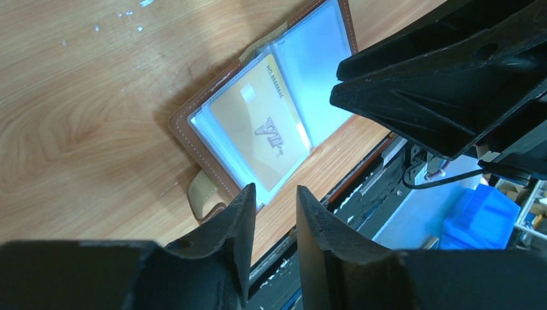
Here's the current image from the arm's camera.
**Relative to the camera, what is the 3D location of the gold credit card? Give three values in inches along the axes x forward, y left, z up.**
(7.1, 0.6, 1.2)

